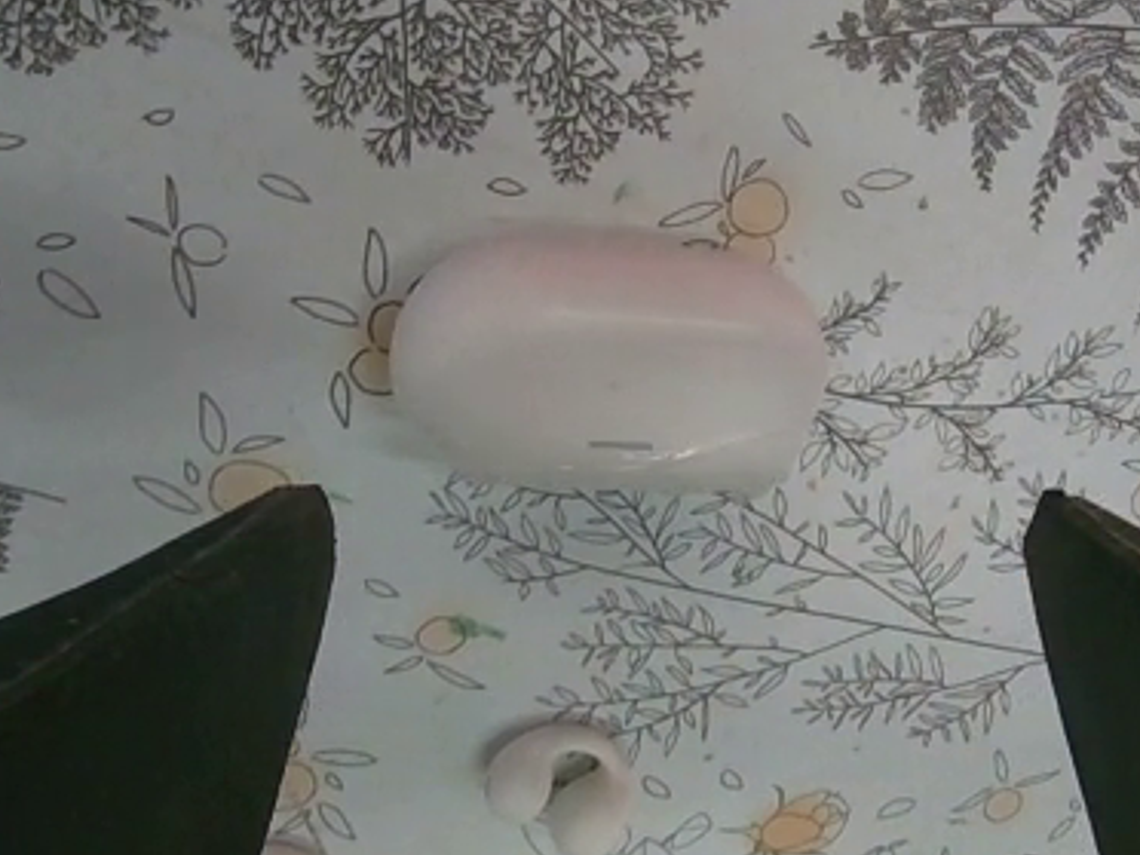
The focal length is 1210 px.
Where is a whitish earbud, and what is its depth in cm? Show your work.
Position in the image: (586, 813)
Opposite edges: (504, 746), (628, 820)
Span in the image = sqrt((628 - 504)**2 + (820 - 746)**2) = 144 px
True span ~ 2.7 cm
Distance = focal length * true span / span in the image = 1210 * 2.7 / 144 = 22.7 cm
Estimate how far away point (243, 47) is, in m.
0.170
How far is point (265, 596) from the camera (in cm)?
13.0
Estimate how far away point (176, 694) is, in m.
0.107
